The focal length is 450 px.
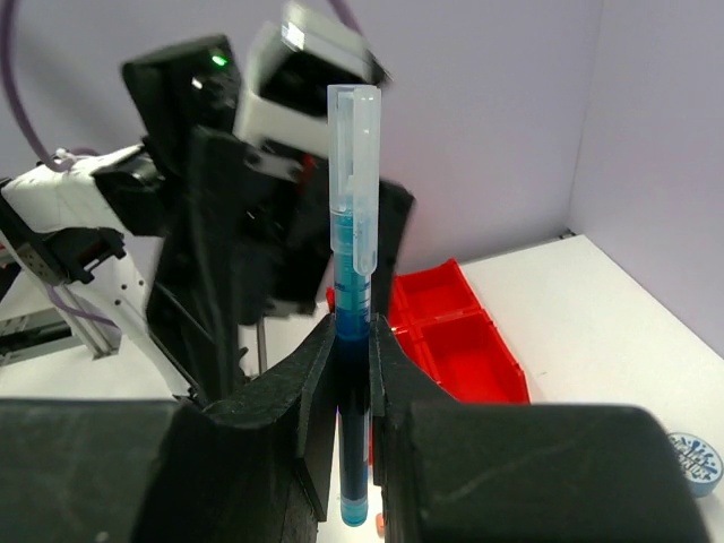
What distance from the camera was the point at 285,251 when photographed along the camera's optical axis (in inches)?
9.52

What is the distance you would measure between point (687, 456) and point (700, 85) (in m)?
0.491

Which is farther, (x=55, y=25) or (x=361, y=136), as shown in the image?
(x=55, y=25)

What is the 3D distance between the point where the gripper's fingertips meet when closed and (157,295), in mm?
112

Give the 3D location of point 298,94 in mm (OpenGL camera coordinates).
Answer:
(-35, 83, -211)

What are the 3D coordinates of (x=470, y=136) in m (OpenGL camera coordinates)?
(0.181, 0.244, -0.820)

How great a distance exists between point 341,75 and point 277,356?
66.6 centimetres

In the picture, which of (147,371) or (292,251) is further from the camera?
(147,371)

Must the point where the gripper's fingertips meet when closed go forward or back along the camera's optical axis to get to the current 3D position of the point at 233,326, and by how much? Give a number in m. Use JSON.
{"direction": "forward", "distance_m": 0.034}

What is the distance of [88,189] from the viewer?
0.359m

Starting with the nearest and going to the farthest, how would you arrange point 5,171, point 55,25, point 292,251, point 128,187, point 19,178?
point 292,251 < point 128,187 < point 19,178 < point 55,25 < point 5,171

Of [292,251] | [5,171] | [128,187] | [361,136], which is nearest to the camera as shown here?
[361,136]

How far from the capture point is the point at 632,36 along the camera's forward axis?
700 millimetres

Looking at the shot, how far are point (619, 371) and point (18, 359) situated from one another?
3.637ft

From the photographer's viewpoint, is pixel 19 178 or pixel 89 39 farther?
pixel 89 39

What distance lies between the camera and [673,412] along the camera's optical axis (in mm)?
621

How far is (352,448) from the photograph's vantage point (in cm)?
14.0

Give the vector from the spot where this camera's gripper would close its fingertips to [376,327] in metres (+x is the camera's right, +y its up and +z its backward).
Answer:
(0.007, 0.002, 0.023)

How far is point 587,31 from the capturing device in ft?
2.495

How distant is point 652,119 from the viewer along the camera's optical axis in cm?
70.4

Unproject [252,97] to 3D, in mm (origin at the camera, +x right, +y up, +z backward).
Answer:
(-55, 79, -206)

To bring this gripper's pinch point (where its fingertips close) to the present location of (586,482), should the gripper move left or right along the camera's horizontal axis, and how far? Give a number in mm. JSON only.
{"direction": "right", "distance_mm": 21}

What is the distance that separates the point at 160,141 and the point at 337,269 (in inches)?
8.22

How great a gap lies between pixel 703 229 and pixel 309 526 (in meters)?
0.775

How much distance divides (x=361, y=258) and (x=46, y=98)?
737 mm

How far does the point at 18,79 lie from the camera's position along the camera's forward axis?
0.613 m

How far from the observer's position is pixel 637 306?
0.781 m
